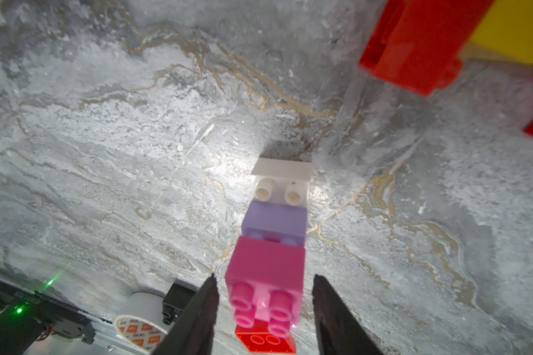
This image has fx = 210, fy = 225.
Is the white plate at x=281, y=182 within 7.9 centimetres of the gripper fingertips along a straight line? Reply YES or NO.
YES

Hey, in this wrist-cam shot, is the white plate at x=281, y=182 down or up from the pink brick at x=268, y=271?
up

